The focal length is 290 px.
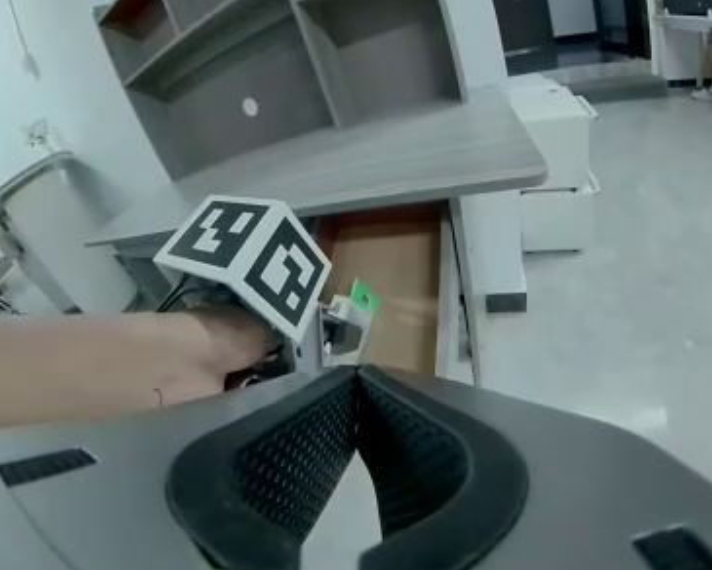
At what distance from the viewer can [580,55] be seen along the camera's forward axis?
2.136 meters

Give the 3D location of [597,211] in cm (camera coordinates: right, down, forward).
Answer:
(112.6, -28.7, 110.0)

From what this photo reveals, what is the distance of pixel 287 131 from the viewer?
2.331 feet

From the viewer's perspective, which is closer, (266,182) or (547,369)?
(266,182)

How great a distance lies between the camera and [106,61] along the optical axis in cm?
66.1

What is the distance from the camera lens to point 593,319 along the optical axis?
0.816m

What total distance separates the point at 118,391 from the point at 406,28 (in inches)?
27.36

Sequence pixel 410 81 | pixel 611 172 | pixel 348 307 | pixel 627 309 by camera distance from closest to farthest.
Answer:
pixel 348 307, pixel 410 81, pixel 627 309, pixel 611 172

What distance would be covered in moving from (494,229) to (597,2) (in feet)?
12.014

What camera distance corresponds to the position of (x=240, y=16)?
1.562ft

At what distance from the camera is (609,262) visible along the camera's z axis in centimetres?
91.6

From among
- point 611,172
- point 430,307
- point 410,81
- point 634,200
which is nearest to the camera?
point 430,307

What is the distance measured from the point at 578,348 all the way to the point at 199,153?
1.360m

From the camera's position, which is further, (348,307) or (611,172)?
(611,172)

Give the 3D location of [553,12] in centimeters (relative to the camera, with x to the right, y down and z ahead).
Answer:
(264.2, -341.2, 233.6)

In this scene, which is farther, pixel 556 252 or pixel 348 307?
pixel 556 252

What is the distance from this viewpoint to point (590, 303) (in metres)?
0.856

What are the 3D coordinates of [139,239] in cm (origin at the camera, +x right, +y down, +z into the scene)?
(-41.8, -7.1, 49.2)

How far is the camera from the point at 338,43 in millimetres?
509

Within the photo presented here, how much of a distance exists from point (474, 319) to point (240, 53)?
803 millimetres

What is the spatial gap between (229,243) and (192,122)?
2.930 ft

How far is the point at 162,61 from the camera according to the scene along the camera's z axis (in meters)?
0.551

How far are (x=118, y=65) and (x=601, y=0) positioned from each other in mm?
4184
